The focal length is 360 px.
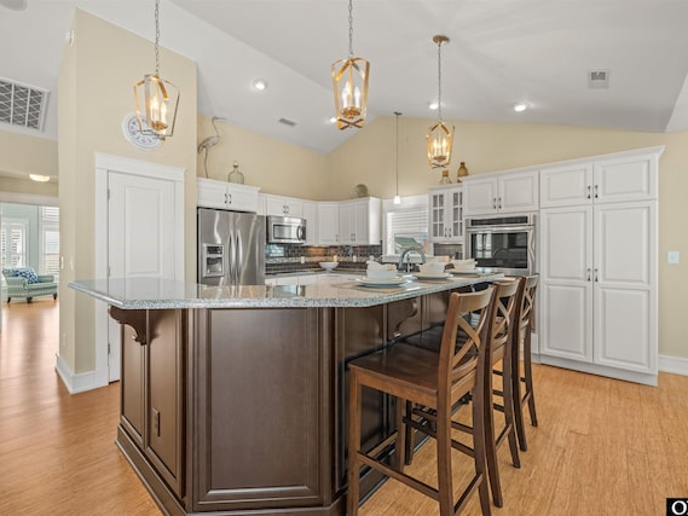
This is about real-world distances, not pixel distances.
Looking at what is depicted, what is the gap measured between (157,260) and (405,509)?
3196 mm

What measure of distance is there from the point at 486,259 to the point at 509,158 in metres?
1.44

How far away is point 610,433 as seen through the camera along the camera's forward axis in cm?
255

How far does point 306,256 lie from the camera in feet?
21.7

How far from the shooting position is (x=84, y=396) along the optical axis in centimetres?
314

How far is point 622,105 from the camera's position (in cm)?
333

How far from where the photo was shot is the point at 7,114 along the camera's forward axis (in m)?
4.20

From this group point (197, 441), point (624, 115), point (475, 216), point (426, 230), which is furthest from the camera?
point (426, 230)

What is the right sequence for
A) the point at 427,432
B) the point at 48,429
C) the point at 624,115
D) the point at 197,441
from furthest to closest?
1. the point at 624,115
2. the point at 48,429
3. the point at 427,432
4. the point at 197,441

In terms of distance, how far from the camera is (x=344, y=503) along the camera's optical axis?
169 centimetres

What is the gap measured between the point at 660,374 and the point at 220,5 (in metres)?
5.67

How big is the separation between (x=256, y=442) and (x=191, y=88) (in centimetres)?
377

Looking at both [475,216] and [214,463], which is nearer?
[214,463]

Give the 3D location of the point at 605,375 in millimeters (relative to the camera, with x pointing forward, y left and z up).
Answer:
(3715, -2667, -1197)

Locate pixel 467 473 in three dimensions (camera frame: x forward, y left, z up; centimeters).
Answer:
(210, -71, -125)

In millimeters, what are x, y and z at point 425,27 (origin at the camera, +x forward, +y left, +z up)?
(2724, -610, 1742)

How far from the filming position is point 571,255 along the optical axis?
12.7 feet

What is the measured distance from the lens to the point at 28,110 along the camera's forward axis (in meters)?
4.22

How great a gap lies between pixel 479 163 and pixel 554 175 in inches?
49.1

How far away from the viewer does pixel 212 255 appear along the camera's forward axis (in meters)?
4.31

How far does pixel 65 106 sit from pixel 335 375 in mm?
3821

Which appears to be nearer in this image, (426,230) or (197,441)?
(197,441)
